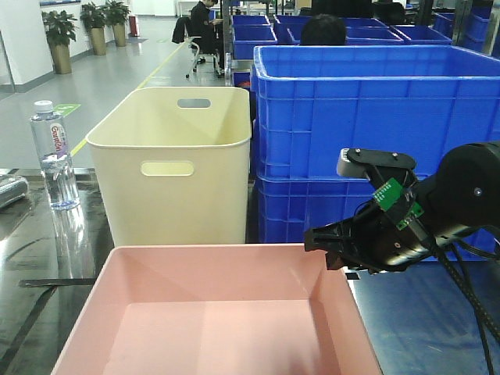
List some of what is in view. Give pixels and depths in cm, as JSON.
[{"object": "pink plastic bin", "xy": [220, 308], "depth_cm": 58.3}, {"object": "large blue crate", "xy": [312, 104], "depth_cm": 55.8}, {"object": "green circuit board", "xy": [391, 194], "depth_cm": 34.1}, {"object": "clear water bottle", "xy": [49, 127], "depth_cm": 77.1}, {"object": "cream plastic bin", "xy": [173, 167], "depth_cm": 94.6}, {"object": "lower blue crate", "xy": [285, 208], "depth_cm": 63.8}]
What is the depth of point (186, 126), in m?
0.903
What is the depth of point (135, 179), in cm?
57.6
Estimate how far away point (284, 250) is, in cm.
56.1
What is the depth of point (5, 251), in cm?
71.3
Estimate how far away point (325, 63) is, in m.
0.822
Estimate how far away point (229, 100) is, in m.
0.884
